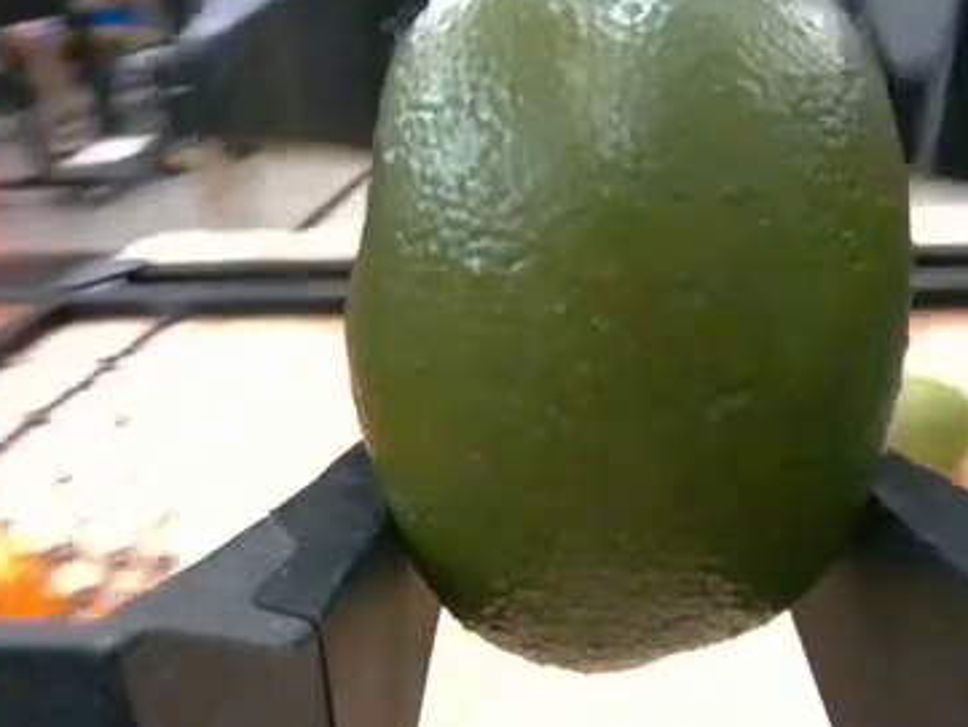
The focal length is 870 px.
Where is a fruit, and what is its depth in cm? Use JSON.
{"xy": [626, 312], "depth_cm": 6.9}
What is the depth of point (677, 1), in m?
0.07
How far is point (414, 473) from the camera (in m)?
0.08
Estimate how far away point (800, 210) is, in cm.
7.0
